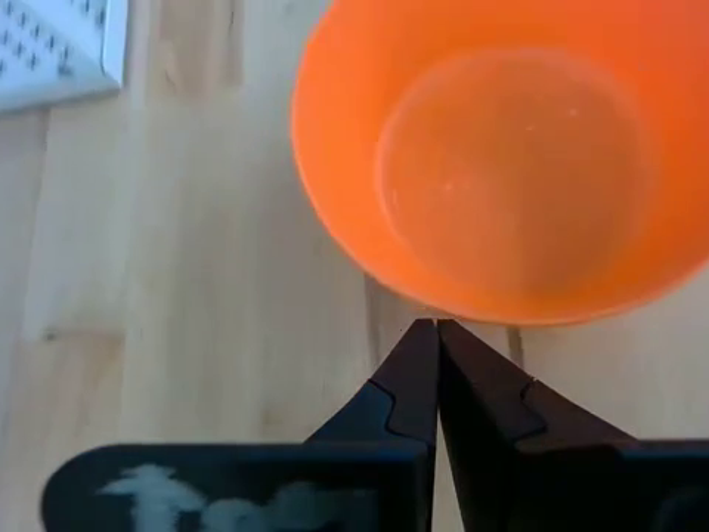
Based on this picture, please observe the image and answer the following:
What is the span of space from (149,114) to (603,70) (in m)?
0.172

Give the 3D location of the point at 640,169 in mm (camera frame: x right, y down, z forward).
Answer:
(90, -30, 143)

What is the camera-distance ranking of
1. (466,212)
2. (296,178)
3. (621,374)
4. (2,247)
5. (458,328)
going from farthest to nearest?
(2,247)
(296,178)
(466,212)
(621,374)
(458,328)

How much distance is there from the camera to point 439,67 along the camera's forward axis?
165 mm

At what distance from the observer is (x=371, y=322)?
15.6cm

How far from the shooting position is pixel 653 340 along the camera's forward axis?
133 millimetres

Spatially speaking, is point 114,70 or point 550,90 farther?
point 114,70

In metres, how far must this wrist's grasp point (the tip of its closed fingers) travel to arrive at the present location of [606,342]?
0.061

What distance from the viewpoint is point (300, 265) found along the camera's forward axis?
0.168 m

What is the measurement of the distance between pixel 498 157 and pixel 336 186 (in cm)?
5.8

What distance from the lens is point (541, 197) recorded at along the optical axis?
150 millimetres

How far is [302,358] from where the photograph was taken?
0.159 meters

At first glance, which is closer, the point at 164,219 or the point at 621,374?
the point at 621,374

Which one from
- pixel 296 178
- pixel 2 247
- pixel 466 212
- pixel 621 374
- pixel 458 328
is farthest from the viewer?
pixel 2 247

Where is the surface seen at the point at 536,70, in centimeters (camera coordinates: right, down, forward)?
(6.3, -6.7, 15.9)

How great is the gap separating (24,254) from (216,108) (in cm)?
9.4

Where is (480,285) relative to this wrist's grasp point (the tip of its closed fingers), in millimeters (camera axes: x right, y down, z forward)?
(19, -12, 40)

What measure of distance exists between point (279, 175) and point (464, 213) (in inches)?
2.73

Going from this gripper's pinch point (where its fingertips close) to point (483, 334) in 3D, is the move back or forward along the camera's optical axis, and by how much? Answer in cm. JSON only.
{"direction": "forward", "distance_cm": 3.8}

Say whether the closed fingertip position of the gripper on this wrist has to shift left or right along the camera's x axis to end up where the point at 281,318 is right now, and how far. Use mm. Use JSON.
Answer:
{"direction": "left", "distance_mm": 45}

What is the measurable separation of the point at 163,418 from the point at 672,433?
15.7 cm

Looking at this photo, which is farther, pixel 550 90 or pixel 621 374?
pixel 550 90

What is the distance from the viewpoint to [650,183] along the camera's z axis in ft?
0.459

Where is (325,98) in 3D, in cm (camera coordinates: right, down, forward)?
(-0.8, -4.8, 14.0)

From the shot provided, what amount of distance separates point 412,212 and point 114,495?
0.442 ft

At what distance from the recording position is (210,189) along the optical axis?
185 mm

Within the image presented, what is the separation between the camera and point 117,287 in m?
0.184
